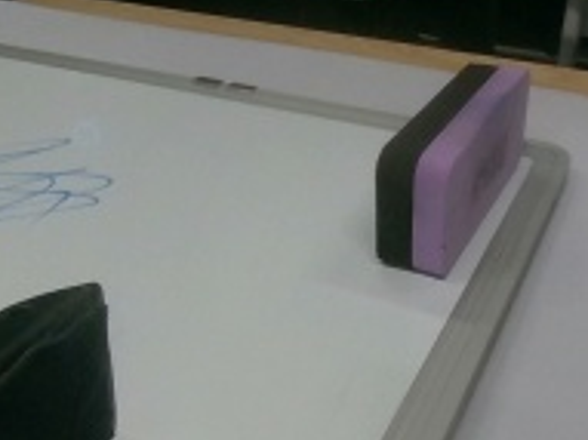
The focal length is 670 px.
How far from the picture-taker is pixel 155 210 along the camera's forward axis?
0.32 meters

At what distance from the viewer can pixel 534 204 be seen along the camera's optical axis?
11.67 inches

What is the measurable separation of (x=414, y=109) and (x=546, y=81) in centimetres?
14.7

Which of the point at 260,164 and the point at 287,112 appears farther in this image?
the point at 287,112

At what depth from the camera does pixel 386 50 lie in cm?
57.0

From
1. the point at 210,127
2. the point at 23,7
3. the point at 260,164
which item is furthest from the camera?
the point at 23,7

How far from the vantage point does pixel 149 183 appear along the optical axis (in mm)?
337

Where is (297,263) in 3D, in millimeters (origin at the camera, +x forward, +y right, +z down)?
(274, 2, 18)

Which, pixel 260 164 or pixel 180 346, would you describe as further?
pixel 260 164

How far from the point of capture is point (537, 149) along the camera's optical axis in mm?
336

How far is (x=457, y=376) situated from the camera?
8.44 inches

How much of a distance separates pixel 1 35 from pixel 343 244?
0.42 meters

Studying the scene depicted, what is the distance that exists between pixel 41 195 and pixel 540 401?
24.6cm

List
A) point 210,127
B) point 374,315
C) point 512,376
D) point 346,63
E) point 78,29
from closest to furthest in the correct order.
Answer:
point 512,376, point 374,315, point 210,127, point 346,63, point 78,29

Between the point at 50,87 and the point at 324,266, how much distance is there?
261mm

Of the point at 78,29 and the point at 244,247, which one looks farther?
the point at 78,29

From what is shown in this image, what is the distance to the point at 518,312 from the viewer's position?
24.7 cm

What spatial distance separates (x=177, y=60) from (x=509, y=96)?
0.29 m

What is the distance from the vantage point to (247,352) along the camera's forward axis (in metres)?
0.23

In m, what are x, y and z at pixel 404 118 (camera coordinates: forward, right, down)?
(0.378, 0.063, -0.057)

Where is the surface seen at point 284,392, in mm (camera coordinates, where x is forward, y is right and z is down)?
(216, -3, 56)

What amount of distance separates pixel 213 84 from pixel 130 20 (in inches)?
10.75

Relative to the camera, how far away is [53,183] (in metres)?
0.34
